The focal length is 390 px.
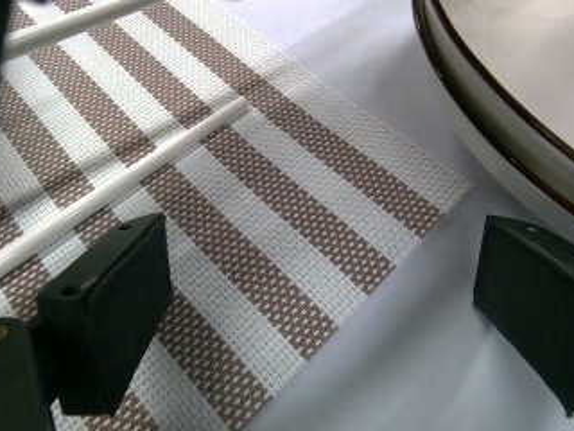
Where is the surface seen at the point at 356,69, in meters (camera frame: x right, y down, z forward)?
(0.025, -0.053, 0.141)

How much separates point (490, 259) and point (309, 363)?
47 millimetres

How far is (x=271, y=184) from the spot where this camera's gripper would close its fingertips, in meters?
0.02

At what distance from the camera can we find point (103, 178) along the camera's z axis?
0.12 metres

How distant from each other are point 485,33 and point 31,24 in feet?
0.56

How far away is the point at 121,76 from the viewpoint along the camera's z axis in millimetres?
139

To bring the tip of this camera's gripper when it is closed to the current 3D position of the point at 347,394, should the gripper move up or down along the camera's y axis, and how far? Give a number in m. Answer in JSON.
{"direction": "down", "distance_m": 0.034}

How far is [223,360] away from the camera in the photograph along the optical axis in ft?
0.30

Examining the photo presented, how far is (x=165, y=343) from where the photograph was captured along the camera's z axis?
0.311ft

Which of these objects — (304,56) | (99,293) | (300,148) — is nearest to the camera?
(99,293)

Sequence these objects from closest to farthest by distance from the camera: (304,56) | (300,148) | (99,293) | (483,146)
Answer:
(99,293) < (483,146) < (300,148) < (304,56)

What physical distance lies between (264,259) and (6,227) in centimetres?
7.4

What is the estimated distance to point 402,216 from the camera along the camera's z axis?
0.365 feet

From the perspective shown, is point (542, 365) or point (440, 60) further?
point (440, 60)

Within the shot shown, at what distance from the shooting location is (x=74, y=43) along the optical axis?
0.15m

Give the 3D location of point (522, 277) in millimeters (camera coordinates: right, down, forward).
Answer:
(45, 12, 73)

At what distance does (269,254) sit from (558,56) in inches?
4.74

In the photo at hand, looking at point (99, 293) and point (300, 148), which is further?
point (300, 148)

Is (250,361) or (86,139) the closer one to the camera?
(250,361)

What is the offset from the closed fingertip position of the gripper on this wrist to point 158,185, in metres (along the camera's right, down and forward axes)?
(-0.048, -0.016, 0.003)

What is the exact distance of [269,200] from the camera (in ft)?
0.38

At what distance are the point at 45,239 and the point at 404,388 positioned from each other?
0.10 metres

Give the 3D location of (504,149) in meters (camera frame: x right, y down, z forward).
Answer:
(0.048, -0.014, 0.085)

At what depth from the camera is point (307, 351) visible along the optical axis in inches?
3.69

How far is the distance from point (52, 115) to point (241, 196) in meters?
0.07

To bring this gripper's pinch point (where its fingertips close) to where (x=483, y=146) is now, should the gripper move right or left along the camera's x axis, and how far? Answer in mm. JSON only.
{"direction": "right", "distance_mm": 36}

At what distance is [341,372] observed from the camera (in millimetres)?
92
